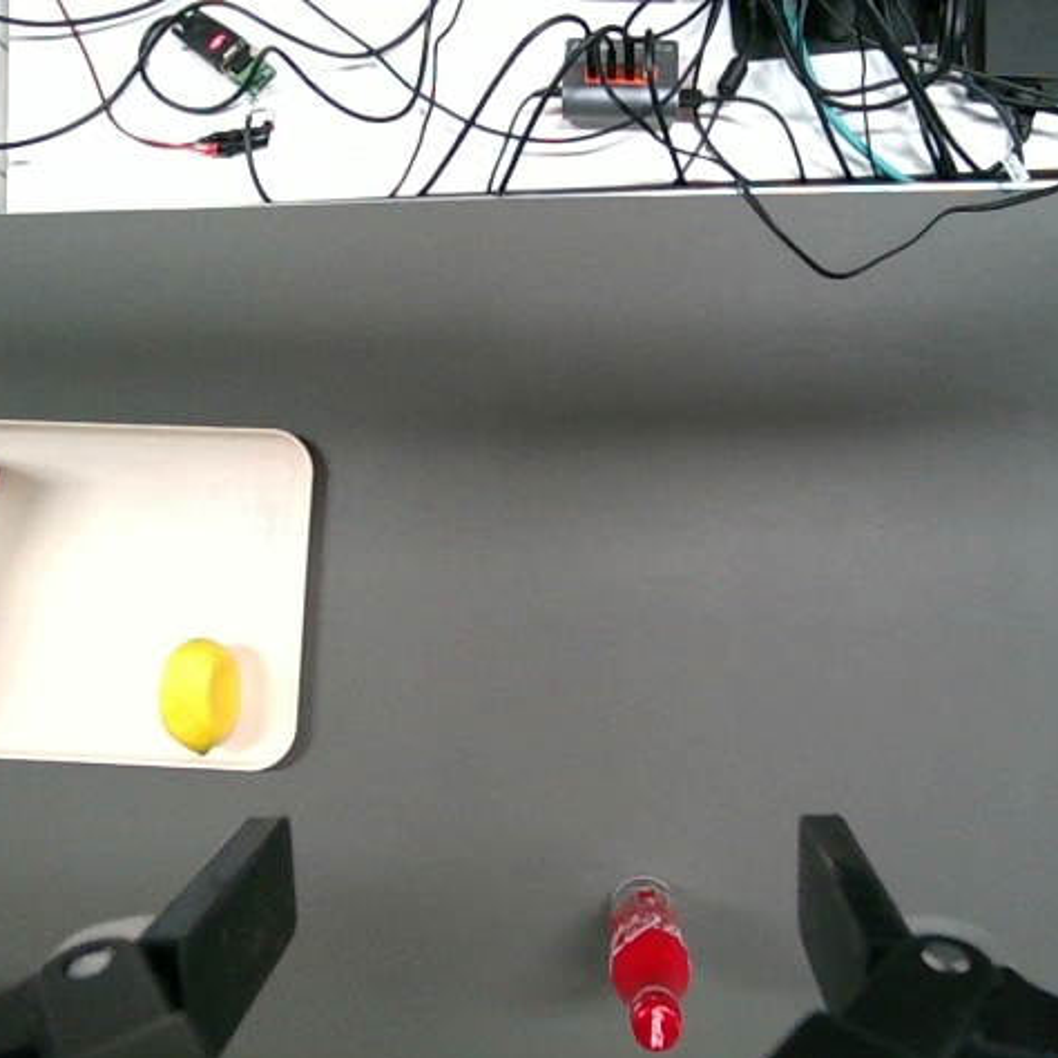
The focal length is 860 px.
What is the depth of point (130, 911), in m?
0.653
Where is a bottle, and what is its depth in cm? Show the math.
Location: (648, 949)
Edges: (610, 964), (690, 964)
Size in the image = 690 - 610 = 80 px
True size ≈ 4.9 cm
Depth = focal length · true size / size in the image = 860 · 4.9 / 80 = 52.7 cm
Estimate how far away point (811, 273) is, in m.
0.697
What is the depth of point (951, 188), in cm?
70.3
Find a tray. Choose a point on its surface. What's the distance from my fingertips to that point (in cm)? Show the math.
Where the fingertips would meet: pixel (536, 832), depth ≈ 15.5 cm
Tray: pixel (130, 541), depth ≈ 67.5 cm
Ahead = object depth - fingertip depth = 67.5 - 15.5 = 52.0 cm
Right of the fingertips ≈ -35.3 cm
Down from the fingertips ≈ -5.0 cm
Total distance = √(ahead² + right² + down²) = √(52.0² + (-35.3)² + (-5.0)²) = 63.0 cm
